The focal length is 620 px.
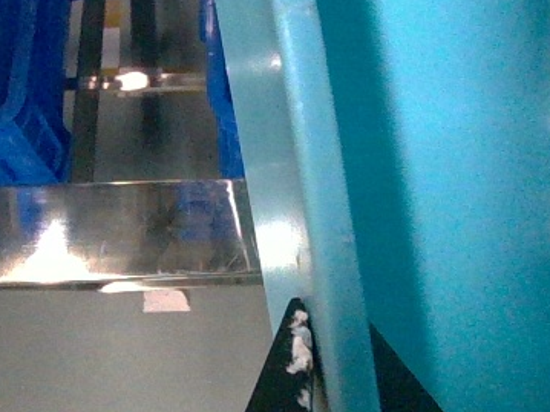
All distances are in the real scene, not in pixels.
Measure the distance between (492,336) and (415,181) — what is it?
4.7cm

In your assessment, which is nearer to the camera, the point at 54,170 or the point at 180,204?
the point at 180,204

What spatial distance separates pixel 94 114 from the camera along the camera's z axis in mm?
708

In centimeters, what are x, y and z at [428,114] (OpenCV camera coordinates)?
(4.1, -2.5, 16.6)

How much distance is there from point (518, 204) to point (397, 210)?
3.6 cm

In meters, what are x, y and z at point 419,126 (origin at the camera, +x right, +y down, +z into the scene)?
(0.038, -0.022, 0.166)

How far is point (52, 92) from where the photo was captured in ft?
1.93

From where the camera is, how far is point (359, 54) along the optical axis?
163mm

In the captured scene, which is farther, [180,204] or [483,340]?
[180,204]

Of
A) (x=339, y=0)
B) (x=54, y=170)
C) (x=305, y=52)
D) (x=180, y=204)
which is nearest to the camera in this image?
(x=305, y=52)

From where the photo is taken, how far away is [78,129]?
65.3cm

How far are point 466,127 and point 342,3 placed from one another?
0.05 m

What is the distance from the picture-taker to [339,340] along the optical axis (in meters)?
0.07

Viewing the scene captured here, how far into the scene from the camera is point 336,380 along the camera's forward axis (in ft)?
0.24

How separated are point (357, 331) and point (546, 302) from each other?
4.75 inches

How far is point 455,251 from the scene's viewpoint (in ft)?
0.55

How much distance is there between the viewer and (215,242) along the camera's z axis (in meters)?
0.22

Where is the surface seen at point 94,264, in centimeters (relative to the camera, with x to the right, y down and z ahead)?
(-6.4, 2.0, 21.8)

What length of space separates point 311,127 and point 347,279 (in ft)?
0.06

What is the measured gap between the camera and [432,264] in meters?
0.17

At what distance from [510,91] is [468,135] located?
0.060 feet

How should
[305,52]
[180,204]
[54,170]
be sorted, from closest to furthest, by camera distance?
[305,52], [180,204], [54,170]
